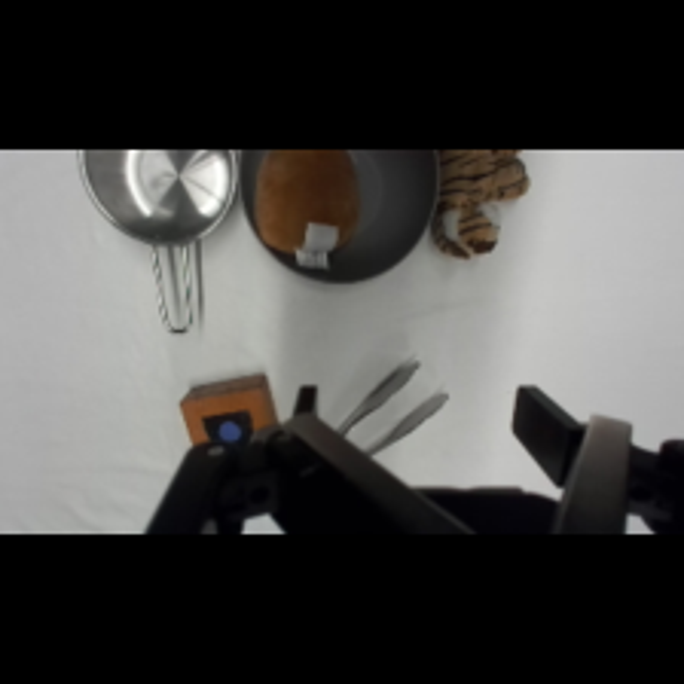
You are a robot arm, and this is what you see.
From the camera's viewpoint, the farther of pixel (651,377) and pixel (56,297) is pixel (651,377).
The actual distance between pixel (215,398) and pixel (651,377) is close to 53 centimetres.
Ranking pixel (456,172) and pixel (215,398) by depth, the farther comes out as pixel (215,398).
